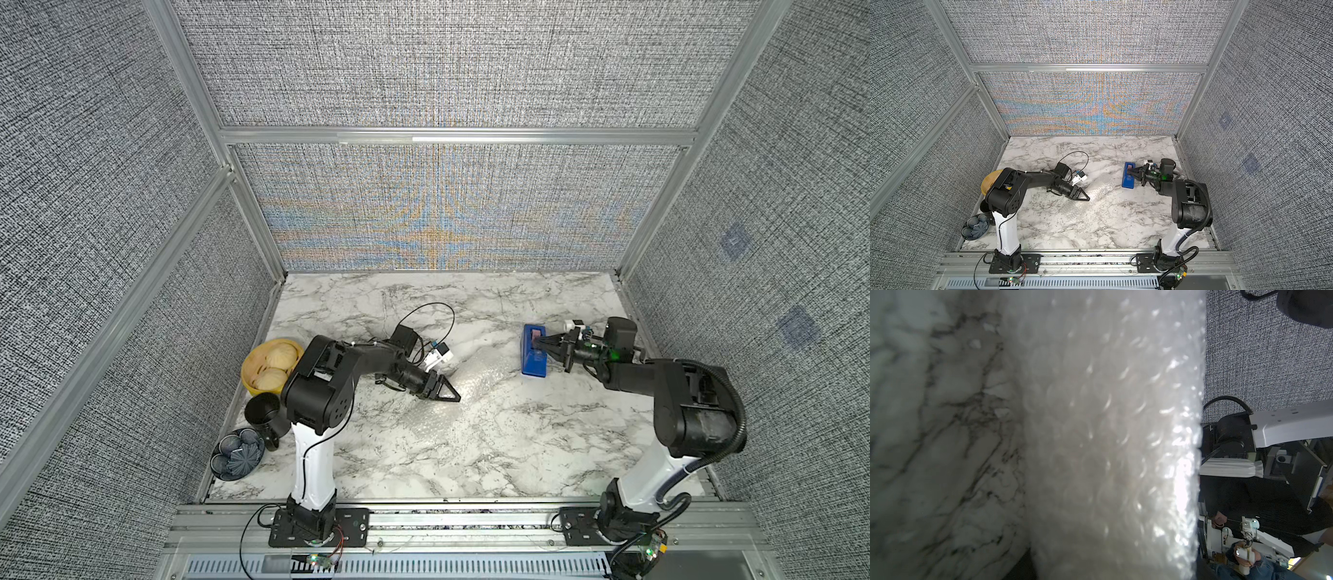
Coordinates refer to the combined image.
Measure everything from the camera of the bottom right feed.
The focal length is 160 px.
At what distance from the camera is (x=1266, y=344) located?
1.572 ft

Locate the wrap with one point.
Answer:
[1108, 440]

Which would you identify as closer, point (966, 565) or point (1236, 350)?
point (966, 565)

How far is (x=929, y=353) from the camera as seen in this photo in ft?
0.160

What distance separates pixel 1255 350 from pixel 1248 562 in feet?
1.832

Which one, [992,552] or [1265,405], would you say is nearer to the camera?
[992,552]

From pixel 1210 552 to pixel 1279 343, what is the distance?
673 mm

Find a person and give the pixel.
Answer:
(1271,510)

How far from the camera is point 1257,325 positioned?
457 millimetres

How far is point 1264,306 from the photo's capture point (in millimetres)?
431

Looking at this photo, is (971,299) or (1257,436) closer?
(971,299)

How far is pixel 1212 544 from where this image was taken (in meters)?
0.075

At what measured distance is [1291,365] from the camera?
0.493 meters

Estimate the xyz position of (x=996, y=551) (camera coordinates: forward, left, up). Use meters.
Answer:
(0.070, 0.047, -0.047)

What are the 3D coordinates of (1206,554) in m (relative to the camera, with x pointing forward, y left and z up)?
(0.079, -0.049, -0.054)

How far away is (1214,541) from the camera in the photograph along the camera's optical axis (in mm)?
486

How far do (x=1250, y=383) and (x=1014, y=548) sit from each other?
2.479ft

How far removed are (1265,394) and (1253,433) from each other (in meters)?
0.388

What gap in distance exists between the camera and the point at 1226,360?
53.3 centimetres
